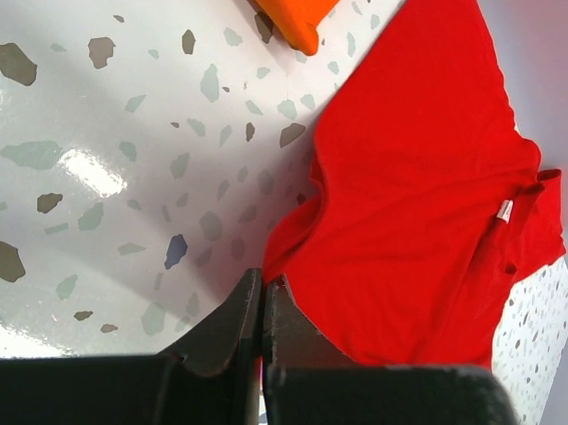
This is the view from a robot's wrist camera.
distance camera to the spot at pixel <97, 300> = 211 millimetres
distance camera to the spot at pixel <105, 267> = 212 millimetres
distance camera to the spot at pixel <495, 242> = 482 millimetres
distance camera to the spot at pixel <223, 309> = 102 millimetres
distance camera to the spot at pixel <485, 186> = 466 millimetres
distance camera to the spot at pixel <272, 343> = 80 millimetres
